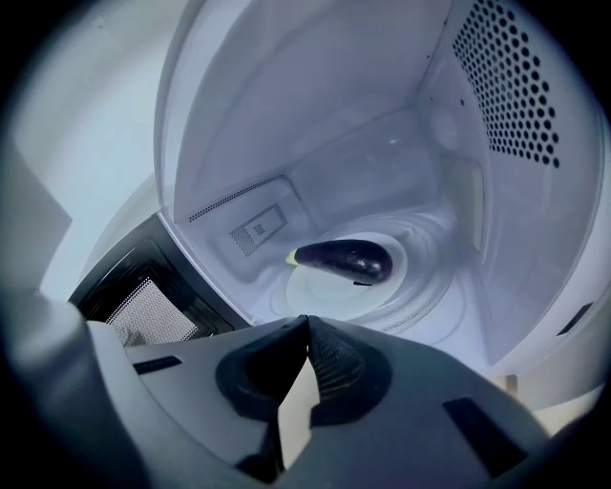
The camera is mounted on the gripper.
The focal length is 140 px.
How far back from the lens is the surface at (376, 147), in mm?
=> around 209 millimetres
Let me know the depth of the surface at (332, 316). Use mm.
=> around 150 millimetres
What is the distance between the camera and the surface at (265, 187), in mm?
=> around 269 millimetres
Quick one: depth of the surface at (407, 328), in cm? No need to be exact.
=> around 10 centimetres
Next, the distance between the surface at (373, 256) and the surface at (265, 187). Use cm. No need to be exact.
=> around 24 centimetres
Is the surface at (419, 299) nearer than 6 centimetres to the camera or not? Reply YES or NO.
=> NO
